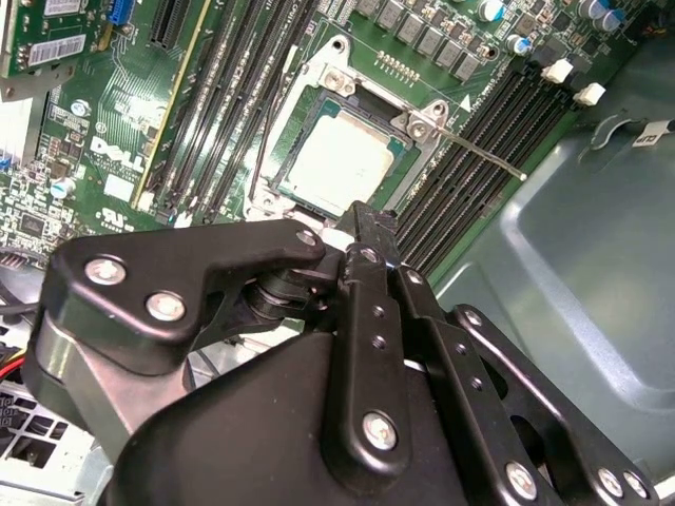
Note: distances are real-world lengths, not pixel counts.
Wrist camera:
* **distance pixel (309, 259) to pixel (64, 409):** 6.0 centimetres
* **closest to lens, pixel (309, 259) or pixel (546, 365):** Pixel (309, 259)
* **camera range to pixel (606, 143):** 18.8 centimetres
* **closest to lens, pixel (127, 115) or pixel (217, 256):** Pixel (217, 256)
